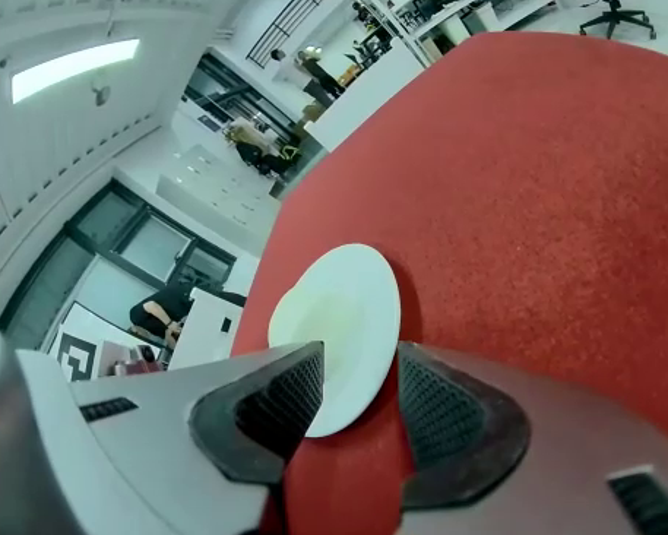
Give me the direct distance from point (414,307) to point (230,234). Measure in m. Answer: ~2.817 metres.
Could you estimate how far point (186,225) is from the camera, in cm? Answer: ~248.1 centimetres.
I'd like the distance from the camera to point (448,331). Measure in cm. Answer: ~15.8 centimetres.
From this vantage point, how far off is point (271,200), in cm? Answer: ~314.7 centimetres.
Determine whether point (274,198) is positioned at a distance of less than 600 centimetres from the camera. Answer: Yes.
